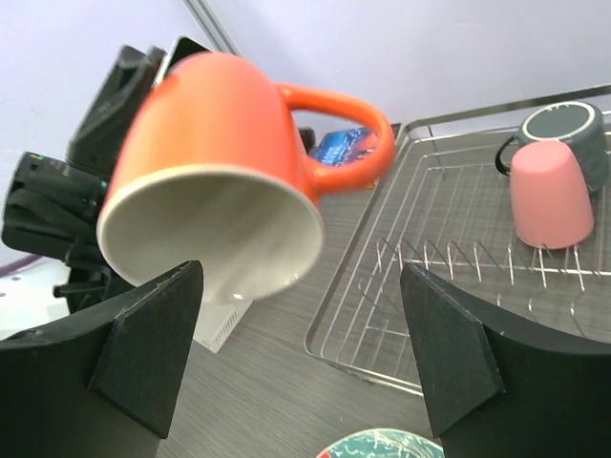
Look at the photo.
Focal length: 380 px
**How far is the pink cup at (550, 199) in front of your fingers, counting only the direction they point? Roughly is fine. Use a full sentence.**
Projected onto the approach axis, the distance from the fingertips to the pink cup at (550, 199) comes to 0.19 m.

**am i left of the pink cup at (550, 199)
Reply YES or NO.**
YES

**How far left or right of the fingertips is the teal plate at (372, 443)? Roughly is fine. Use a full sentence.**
To line the gripper up with the teal plate at (372, 443), it needs to move 0.07 m to the right.

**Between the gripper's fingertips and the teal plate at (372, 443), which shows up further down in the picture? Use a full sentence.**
In the picture, the teal plate at (372, 443) appears further down.

